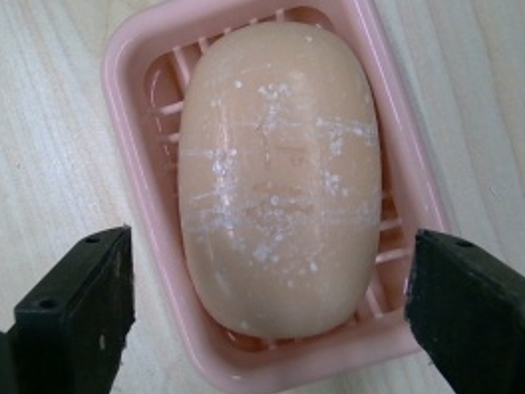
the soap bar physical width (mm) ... 56
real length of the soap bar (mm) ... 89
